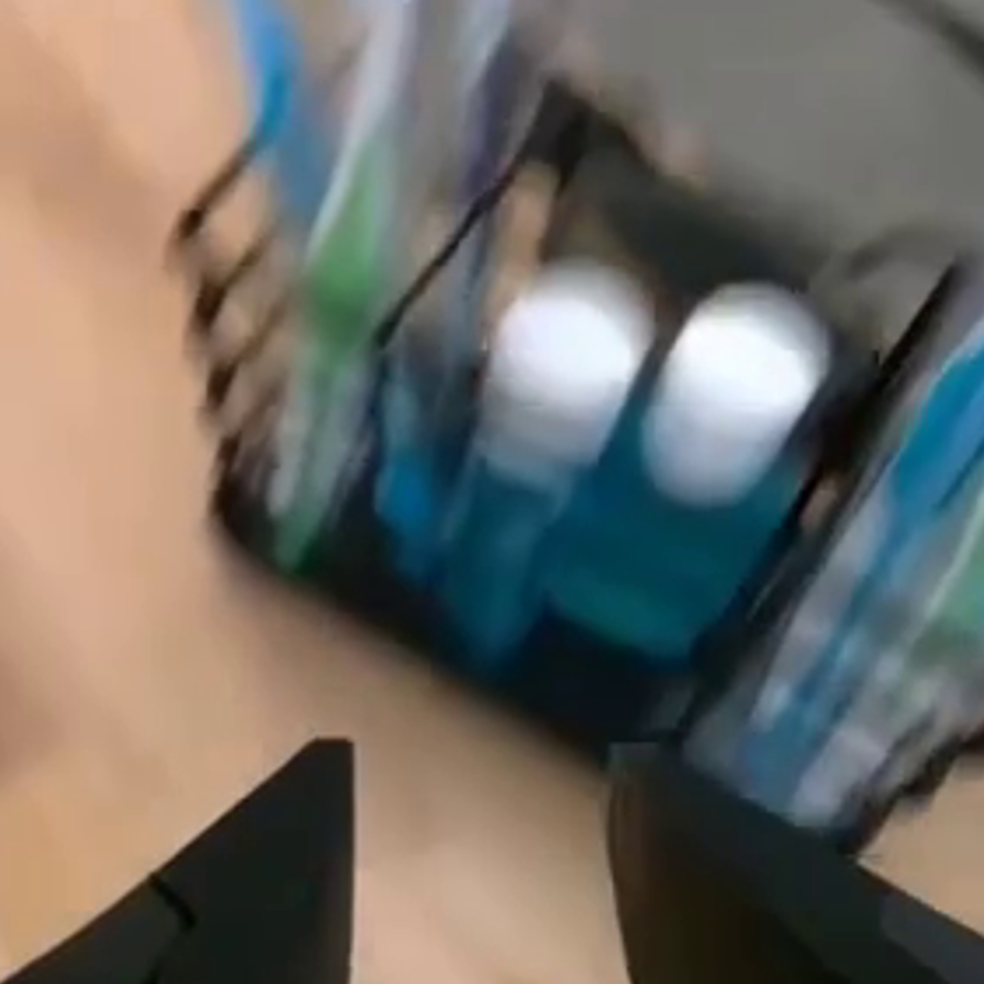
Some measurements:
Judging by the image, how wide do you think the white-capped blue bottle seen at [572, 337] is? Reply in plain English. Side to side, the width of the white-capped blue bottle seen at [572, 337] is about 1.9cm.
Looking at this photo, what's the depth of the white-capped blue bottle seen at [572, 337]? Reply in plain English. The distance between the lens and the white-capped blue bottle seen at [572, 337] is 17.4cm.
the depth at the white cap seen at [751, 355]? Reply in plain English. Measured from the camera, the white cap seen at [751, 355] is 17.8cm away.
